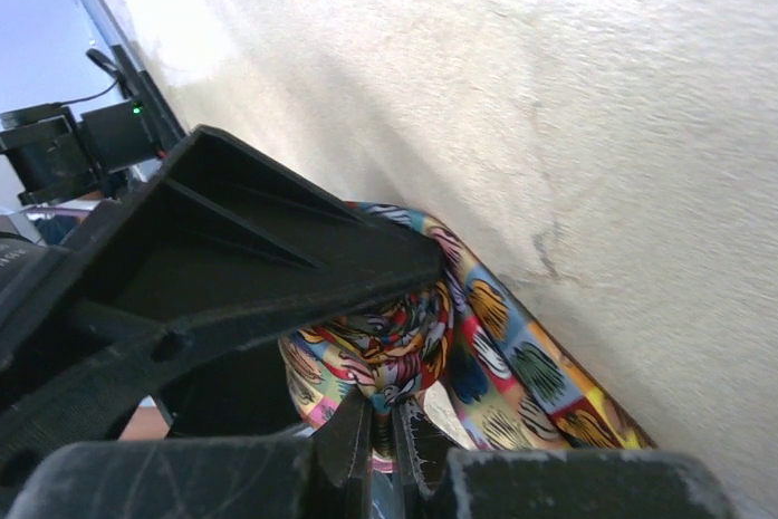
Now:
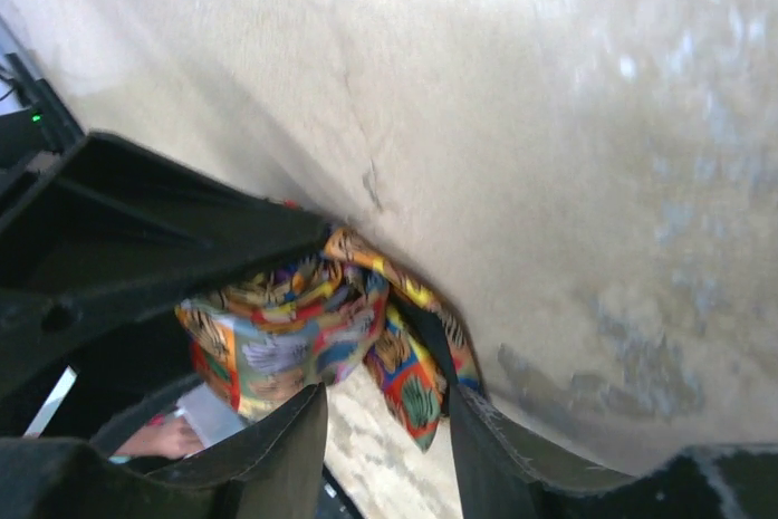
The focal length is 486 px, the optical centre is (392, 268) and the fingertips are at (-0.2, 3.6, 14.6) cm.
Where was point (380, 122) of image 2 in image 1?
[580, 173]
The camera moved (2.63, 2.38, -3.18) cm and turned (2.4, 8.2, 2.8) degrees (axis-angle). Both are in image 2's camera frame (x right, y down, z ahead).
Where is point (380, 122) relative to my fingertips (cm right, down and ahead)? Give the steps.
Match in image 1: (580, 173)
Lens distortion: small
Without the rotation = (580, 173) rotated by (-2.4, -8.2, -2.8) degrees = (499, 191)
Parallax in x = 499 - 380 = 119 px
Pixels from centre = 499 - 392 = 107 px
Depth = (focal length * move right - pixels from centre * move ahead) / parallax = (486 * 2.63 - 107 * (-3.18)) / 119 = (1278.18 - (-340.26)) / 119 = 1618.44 / 119 = 13.6 cm
Right of the camera = (x - centre x) * depth / focal length = (380 - 392) * 13.6 / 486 = -0.3 cm
Down from the camera = (y - centre y) * depth / focal length = (122 - 268) * 13.6 / 486 = -4.1 cm
Offset = (right, down, depth) - fingertips = (-0.3, -4.1, 13.6) - (-0.2, 3.6, 14.6) = (-0.1, -7.7, -1.0) cm
Between the fingers? no
